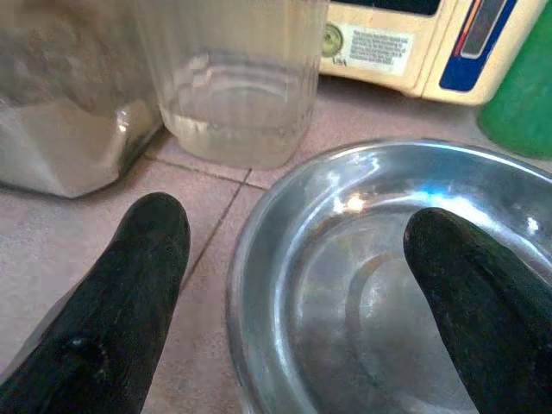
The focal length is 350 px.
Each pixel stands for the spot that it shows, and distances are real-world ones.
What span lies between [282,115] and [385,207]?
7.6cm

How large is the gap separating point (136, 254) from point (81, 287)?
0.038 feet

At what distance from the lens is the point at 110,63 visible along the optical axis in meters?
0.153

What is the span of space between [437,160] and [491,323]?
12.7 centimetres

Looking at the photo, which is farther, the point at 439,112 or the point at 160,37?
the point at 439,112

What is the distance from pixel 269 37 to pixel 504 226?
152mm

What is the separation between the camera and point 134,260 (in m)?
0.070

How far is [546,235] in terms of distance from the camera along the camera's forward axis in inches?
6.59

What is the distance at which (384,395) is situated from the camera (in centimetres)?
12.8

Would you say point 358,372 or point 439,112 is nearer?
point 358,372

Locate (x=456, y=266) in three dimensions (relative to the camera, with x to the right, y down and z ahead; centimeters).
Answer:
(4.1, 1.4, 7.9)

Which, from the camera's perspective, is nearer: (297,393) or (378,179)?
(297,393)

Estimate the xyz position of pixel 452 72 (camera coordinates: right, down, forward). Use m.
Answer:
(0.105, -0.080, 0.204)

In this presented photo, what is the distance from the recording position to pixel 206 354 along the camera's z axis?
13.8cm

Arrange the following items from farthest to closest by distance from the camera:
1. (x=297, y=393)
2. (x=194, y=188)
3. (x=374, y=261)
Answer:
(x=194, y=188) > (x=374, y=261) > (x=297, y=393)

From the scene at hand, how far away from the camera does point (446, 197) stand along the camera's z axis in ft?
0.598

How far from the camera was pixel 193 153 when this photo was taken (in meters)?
0.214

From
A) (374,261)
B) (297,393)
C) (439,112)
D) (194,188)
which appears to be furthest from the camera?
(439,112)

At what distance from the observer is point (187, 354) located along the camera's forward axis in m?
0.138

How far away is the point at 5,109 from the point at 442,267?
0.172 meters

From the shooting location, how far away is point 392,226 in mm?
178

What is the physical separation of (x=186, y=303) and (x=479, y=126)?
0.725 feet

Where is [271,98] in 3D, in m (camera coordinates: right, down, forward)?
(-0.003, -0.058, 0.187)
